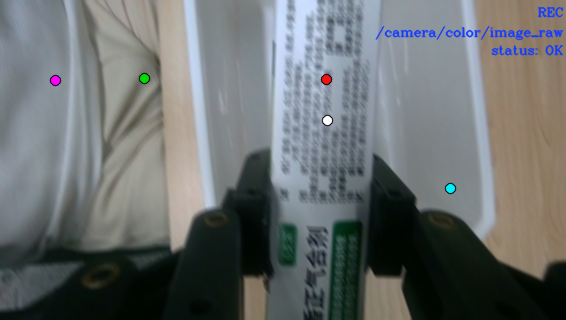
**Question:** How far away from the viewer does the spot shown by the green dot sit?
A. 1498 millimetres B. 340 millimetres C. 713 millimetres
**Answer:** B

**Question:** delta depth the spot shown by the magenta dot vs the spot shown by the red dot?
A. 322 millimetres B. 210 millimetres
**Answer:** B

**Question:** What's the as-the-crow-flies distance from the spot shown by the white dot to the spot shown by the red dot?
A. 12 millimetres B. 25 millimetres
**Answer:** A

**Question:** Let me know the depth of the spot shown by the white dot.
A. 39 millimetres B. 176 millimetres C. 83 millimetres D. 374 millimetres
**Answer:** C

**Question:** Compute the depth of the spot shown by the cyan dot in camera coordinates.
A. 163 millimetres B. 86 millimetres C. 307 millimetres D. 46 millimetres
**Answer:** C

